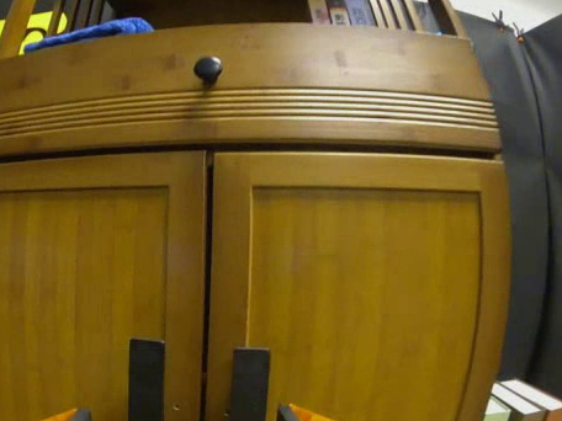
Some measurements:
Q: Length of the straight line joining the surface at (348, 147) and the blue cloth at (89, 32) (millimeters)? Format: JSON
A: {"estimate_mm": 353}
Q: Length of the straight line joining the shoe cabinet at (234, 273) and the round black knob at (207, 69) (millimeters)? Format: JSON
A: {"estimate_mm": 211}
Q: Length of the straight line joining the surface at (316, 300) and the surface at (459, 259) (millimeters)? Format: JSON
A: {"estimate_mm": 139}
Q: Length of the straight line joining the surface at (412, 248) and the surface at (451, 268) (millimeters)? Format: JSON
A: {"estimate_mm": 45}
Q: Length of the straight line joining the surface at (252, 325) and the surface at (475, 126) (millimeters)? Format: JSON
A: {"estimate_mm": 302}
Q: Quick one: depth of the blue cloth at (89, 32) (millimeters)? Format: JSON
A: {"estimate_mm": 410}
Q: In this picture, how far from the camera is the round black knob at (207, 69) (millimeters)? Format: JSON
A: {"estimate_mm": 340}
